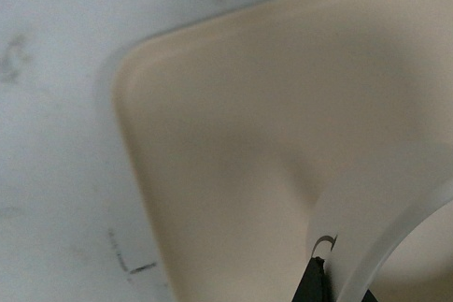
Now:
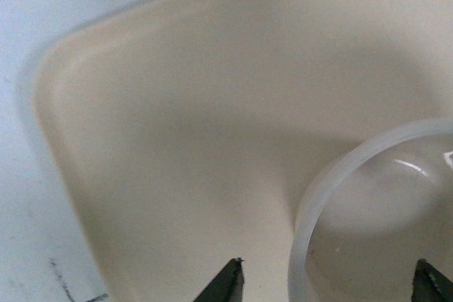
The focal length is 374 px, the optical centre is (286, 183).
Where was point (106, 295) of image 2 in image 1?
[154, 265]
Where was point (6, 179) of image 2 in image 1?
[77, 158]
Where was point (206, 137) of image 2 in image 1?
[252, 134]
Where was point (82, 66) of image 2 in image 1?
[151, 68]
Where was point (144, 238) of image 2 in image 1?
[191, 217]
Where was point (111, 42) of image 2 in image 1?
[178, 49]
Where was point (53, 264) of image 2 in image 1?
[111, 234]
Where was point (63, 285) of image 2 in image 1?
[118, 253]
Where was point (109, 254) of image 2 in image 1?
[160, 228]
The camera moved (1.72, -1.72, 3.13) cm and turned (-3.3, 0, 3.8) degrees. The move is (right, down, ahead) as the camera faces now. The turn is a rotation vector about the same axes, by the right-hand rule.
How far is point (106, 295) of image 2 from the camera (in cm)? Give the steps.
In image 1: (154, 265)
Lens distortion: small
Corrected for the turn = (154, 265) rotated by (3.3, 0, -3.8) degrees = (160, 251)
Shift in x = 160 − 106 = 54 px
Pixels from centre = 160 − 286 = -126 px
Depth = (focal length × move right − pixels from centre × move ahead) / shift = (374 × 1.72 − (-126) × 3.13) / 54 = (643.28 − (-394.38)) / 54 = 1037.66 / 54 = 19.2 cm
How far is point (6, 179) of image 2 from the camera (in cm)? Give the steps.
In image 1: (77, 158)
Lens distortion: small
Corrected for the turn = (77, 158) rotated by (3.3, 0, -3.8) degrees = (74, 150)
Shift in x = 74 − 6 = 68 px
Pixels from centre = 74 − 286 = -212 px
Depth = (focal length × move right − pixels from centre × move ahead) / shift = (374 × 1.72 − (-212) × 3.13) / 68 = (643.28 − (-663.56)) / 68 = 1306.84 / 68 = 19.2 cm
